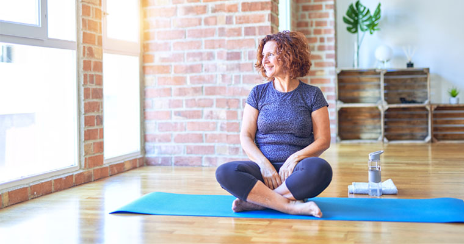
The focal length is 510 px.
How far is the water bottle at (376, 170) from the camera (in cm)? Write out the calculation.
Edges: (376, 151), (374, 196)
True size ~ 27.6 cm
Apparent size = sqrt((376 - 374)**2 + (196 - 151)**2) = 45 px
Depth = focal length * true size / apparent size = 510 * 27.6 / 45 = 312.8 cm
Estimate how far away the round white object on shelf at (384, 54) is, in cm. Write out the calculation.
Edges: (374, 53), (392, 53)
True size ~ 23.1 cm
Apparent size = 392 - 374 = 18 px
Depth = focal length * true size / apparent size = 510 * 23.1 / 18 = 654.5 cm
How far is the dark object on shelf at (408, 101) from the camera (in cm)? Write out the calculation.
Edges: (399, 100), (419, 102)
True size ~ 26.2 cm
Apparent size = sqrt((419 - 399)**2 + (102 - 100)**2) = 20 px
Depth = focal length * true size / apparent size = 510 * 26.2 / 20 = 668.1 cm
